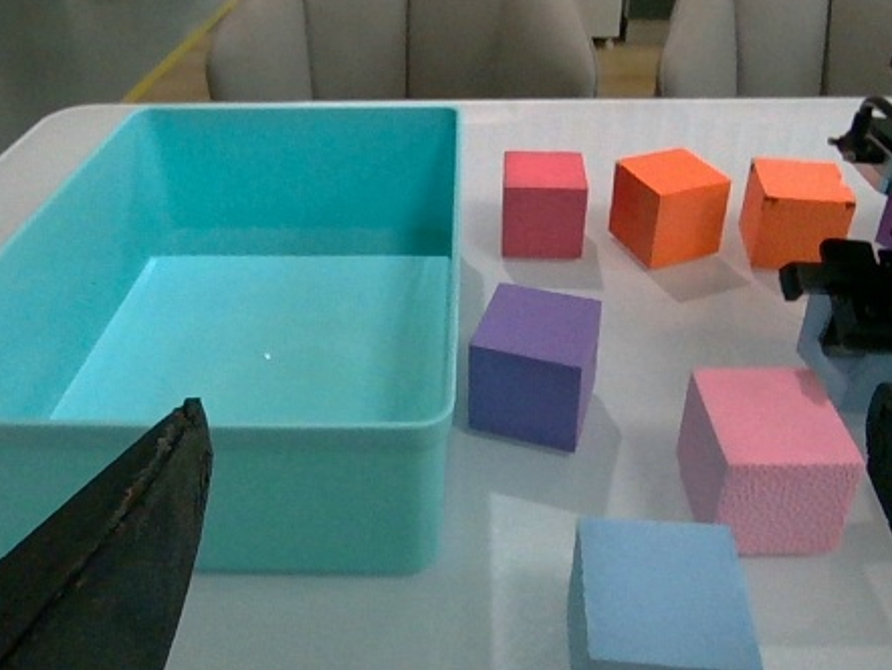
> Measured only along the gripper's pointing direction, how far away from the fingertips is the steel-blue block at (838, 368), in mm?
Roughly 253mm ahead of the tips.
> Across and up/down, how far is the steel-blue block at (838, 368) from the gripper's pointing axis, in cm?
Go 20.2cm right and 21.0cm down.
